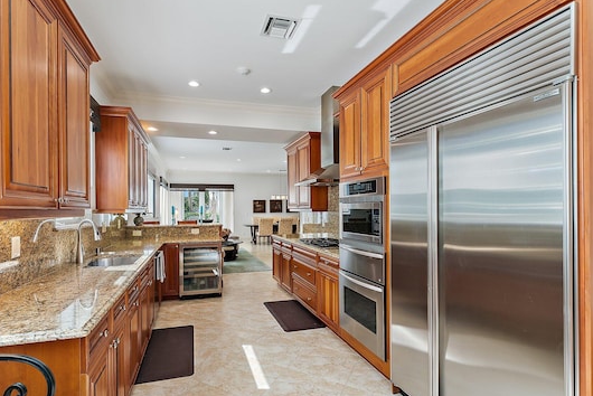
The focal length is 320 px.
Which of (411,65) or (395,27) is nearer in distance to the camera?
(411,65)

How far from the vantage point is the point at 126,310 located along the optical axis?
2.01 m

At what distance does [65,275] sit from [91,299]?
31.0 inches

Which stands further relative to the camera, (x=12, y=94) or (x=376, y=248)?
(x=376, y=248)

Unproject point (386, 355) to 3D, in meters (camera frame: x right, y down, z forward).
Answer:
(0.68, 1.20, 2.41)

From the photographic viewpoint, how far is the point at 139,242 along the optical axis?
456 centimetres

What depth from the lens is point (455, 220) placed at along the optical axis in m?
1.77

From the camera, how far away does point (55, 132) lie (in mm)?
1561

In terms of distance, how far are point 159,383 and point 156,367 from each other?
0.27m

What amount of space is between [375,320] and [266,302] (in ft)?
7.59

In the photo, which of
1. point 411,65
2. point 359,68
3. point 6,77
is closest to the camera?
point 6,77

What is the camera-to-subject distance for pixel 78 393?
121cm

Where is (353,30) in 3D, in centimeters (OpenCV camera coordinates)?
(47, -142, 278)

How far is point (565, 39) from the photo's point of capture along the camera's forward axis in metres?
1.31

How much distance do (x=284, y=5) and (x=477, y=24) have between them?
4.38 ft

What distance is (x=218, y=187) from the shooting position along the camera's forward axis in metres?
12.3

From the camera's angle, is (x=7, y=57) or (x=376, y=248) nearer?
(x=7, y=57)

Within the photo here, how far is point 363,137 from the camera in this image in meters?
2.79

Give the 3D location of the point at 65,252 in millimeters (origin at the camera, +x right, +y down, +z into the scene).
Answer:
(-1938, 456, 2507)

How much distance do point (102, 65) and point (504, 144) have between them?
3.65m

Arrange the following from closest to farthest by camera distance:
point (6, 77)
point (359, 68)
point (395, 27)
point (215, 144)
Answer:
point (6, 77) < point (395, 27) < point (359, 68) < point (215, 144)

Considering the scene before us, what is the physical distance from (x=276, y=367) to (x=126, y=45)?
320 cm

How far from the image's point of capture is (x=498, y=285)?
152 centimetres
